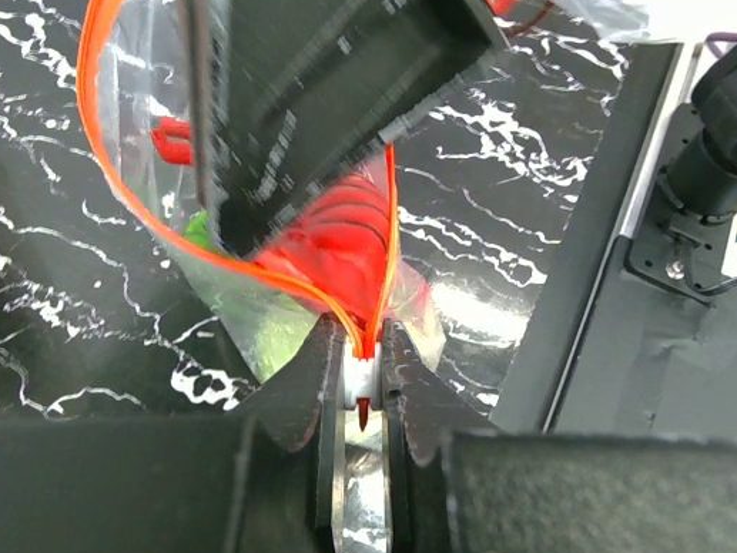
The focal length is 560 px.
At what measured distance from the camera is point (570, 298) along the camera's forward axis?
42.3cm

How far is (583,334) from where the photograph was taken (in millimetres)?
410

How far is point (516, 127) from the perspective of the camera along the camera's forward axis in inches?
19.34

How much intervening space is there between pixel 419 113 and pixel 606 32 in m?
0.484

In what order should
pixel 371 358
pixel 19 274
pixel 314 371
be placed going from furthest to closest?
pixel 19 274 > pixel 371 358 > pixel 314 371

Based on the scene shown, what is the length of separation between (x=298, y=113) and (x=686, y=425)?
375mm

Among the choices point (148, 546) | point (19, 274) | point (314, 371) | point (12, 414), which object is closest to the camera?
point (148, 546)

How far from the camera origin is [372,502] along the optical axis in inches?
13.76

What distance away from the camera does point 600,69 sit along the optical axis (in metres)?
0.531

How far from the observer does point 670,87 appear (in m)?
0.526

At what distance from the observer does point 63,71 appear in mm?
486

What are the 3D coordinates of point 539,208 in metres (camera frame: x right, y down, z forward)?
(0.141, -0.056, 0.455)

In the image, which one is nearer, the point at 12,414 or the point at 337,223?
the point at 337,223

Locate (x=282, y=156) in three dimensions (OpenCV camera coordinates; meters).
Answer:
(-0.019, -0.028, 0.126)

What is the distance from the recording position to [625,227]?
1.480 feet

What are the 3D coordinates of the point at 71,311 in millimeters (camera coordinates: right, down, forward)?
(-208, 24, 391)

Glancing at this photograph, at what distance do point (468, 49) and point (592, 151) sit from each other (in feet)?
1.362

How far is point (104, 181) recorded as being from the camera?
17.28 inches

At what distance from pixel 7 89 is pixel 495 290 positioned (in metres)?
0.445

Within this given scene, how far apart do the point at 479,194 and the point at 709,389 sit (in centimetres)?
22.1

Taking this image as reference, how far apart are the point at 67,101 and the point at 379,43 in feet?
1.477

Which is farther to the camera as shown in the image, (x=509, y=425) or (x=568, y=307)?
(x=568, y=307)

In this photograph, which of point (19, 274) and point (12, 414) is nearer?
point (12, 414)
